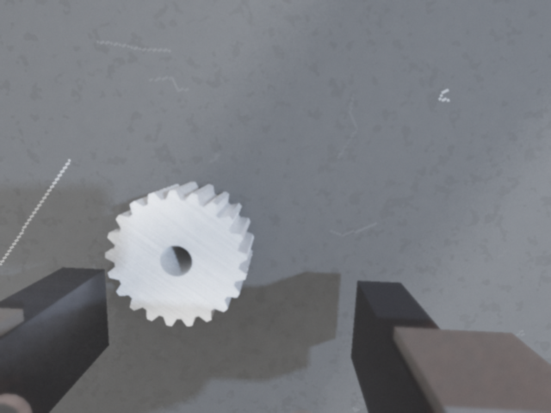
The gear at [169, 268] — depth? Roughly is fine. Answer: ~9 cm.
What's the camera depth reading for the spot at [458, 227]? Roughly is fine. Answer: ~11 cm.
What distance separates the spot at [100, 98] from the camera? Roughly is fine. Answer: ~10 cm.
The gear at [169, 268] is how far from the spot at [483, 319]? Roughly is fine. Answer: ~10 cm.
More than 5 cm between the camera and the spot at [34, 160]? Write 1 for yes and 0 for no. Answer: 1
